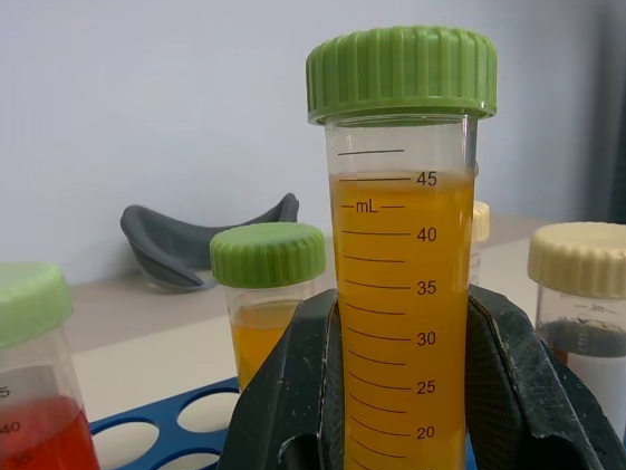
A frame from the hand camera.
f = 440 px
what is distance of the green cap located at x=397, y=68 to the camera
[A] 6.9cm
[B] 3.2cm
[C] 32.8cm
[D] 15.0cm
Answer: A
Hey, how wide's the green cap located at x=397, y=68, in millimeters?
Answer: 13mm
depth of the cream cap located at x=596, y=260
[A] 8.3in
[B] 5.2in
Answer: B
